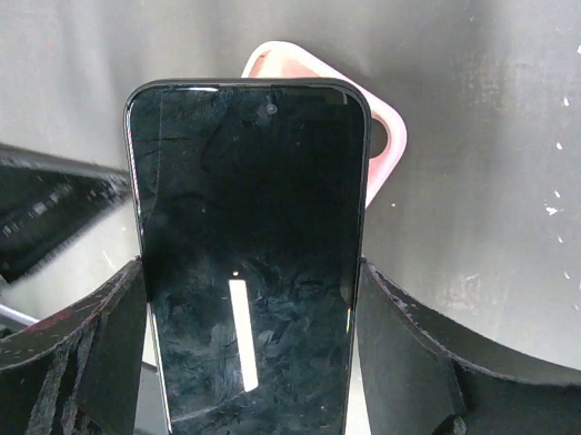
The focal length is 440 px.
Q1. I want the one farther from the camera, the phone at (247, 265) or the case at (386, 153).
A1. case

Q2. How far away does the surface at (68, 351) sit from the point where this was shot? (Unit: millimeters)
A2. 75

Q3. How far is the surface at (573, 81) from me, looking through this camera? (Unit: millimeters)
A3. 140

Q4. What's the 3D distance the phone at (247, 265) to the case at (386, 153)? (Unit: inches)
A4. 3

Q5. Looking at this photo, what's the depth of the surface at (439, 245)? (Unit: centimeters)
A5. 18

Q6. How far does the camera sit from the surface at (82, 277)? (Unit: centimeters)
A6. 31

